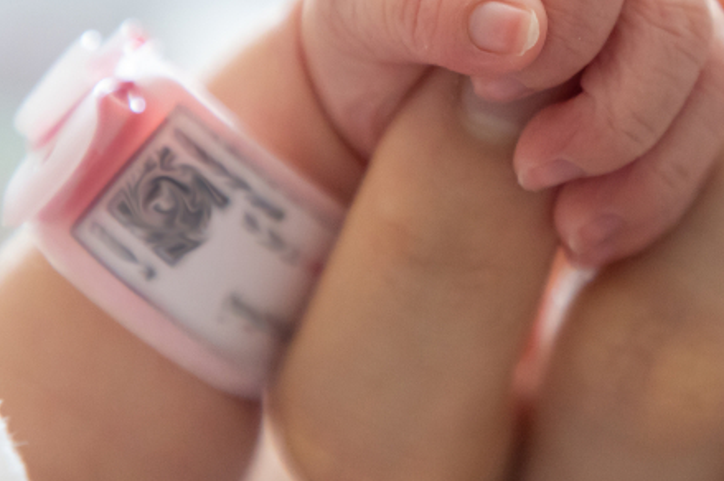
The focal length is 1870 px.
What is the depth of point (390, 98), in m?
0.188
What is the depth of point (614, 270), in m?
0.194
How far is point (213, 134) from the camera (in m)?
0.191
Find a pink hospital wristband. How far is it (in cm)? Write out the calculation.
Pixel: (170, 211)
Endpoints: (50, 71), (282, 350)
Apparent size = sqrt((282 - 50)^2 + (350 - 71)^2) = 363 px
Physical size: about 3.7 cm
Distance from the camera = focal length * physical size / apparent size = 1870 * 3.7 / 363 = 19.1 cm
